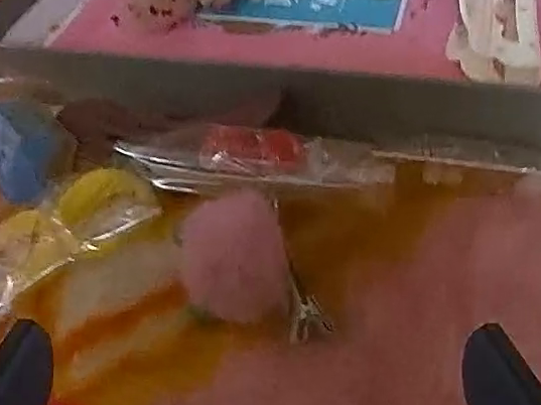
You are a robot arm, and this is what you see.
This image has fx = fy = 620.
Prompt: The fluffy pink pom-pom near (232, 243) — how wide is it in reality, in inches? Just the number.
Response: 1.3

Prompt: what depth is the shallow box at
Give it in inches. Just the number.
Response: 13.7

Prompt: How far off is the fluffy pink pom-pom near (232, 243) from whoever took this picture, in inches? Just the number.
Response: 7.2

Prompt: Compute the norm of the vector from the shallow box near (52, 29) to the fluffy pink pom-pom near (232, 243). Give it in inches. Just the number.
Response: 9.0

